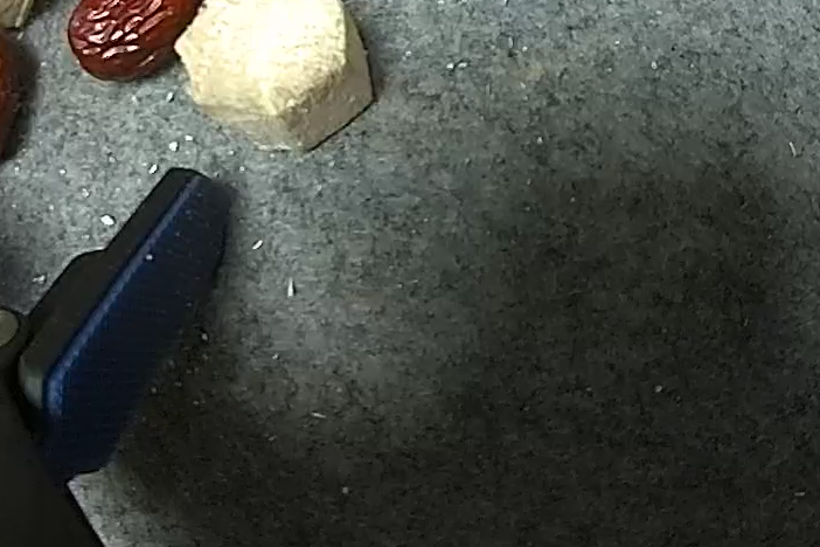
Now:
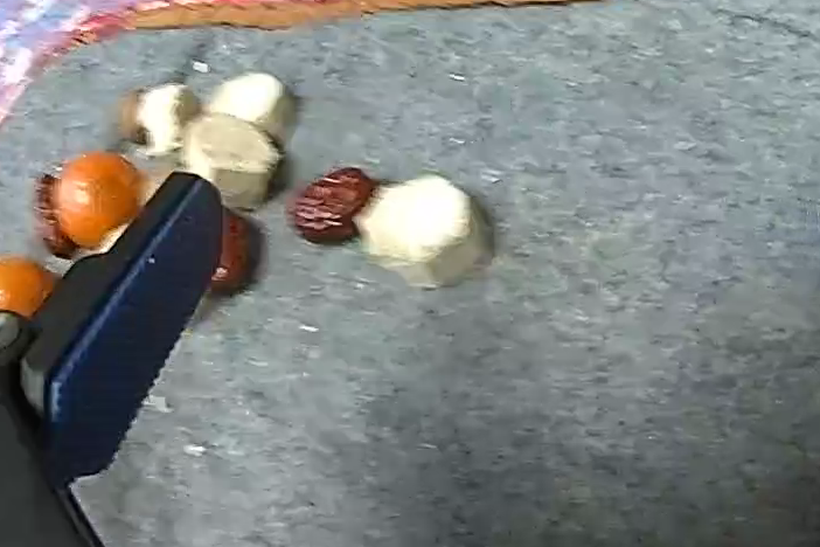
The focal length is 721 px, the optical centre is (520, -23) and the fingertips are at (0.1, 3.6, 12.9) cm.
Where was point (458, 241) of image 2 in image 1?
[331, 79]
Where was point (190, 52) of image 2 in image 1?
out of view
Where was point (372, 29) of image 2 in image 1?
out of view
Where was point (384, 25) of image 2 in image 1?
out of view
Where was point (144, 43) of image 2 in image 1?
out of view
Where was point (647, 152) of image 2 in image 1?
out of view
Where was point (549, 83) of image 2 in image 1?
out of view
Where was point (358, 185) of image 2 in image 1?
out of view
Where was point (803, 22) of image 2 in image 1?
out of view
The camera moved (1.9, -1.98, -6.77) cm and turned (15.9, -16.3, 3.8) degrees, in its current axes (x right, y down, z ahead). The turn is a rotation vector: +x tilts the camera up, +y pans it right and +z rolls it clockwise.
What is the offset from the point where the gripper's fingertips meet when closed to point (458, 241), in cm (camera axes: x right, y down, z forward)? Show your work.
Match in image 1: (331, 79)
Lens distortion: small
With the camera's turn undone = (331, 79) rotated by (-15.9, 16.3, -3.8) degrees = (549, 298)
Disparity in x = 549 − 458 = 91 px
Pixels from centre = 549 − 520 = 29 px
Depth = (focal length × move right − pixels from centre × move ahead) / disparity = (721 × 1.9 − 29 × (-6.77)) / 91 = (1369.9 − (-196.33)) / 91 = 1566.23 / 91 = 17.2 cm
Right of the camera ≈ -1.6 cm
Down from the camera ≈ 6.7 cm
From the fingertips = (right, down, depth) − fingertips = (-1.6, 6.7, 17.2) − (0.1, 3.6, 12.9) = (-1.7, 3.1, 4.3) cm
Between the fingers? no
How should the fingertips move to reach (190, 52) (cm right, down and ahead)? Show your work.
Match in image 1: out of view, so can't triangulate
Estimated depth ≈ 27.9 cm
Right of the camera ≈ -13.8 cm
Down from the camera ≈ 3.1 cm
From the fingertips = (right, down, depth) − fingertips = (-13.8, 3.1, 27.9) − (0.1, 3.6, 12.9) = (-13.9, -0.5, 15.0) cm
Between the fingers? no
